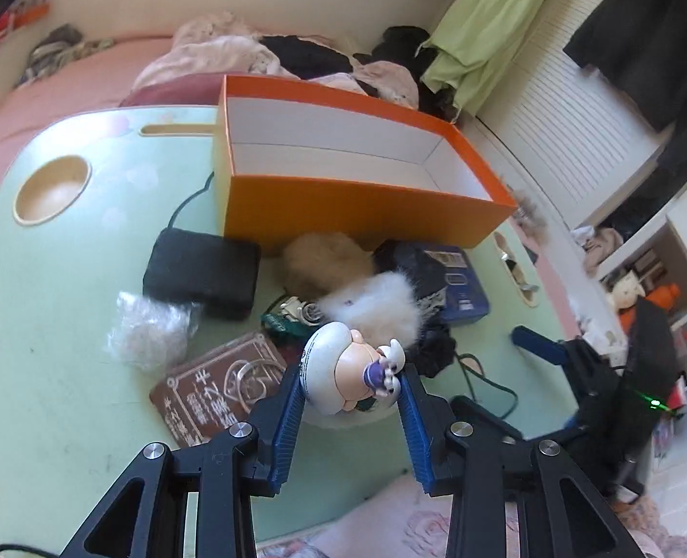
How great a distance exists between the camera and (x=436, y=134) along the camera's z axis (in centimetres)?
26.7

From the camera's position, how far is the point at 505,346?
220mm

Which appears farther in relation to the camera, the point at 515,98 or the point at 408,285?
the point at 515,98

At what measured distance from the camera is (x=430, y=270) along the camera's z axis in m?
0.163

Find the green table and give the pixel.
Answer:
[60, 306]

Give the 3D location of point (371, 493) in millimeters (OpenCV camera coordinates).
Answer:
(14, 111, 126)

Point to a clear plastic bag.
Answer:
[147,330]

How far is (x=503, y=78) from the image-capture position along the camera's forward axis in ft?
2.555

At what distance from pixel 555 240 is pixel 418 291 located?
836 mm

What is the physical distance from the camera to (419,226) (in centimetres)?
19.2

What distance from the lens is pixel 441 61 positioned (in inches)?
31.49

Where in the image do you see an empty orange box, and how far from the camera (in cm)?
[350, 210], 15.7 cm

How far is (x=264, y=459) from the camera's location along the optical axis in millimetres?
65

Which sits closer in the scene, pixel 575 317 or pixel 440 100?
pixel 575 317

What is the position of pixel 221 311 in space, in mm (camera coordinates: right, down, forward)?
(-58, 15, 132)

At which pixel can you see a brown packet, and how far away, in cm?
(215, 393), 11.1 cm

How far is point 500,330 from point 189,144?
0.992ft

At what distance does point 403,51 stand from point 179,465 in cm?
131.8

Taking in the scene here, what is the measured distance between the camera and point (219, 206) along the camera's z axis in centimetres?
15.5

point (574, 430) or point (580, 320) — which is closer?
point (574, 430)

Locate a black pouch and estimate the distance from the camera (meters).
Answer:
(200, 272), 0.128 meters

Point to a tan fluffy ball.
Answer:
(321, 263)

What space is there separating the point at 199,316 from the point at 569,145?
0.999m
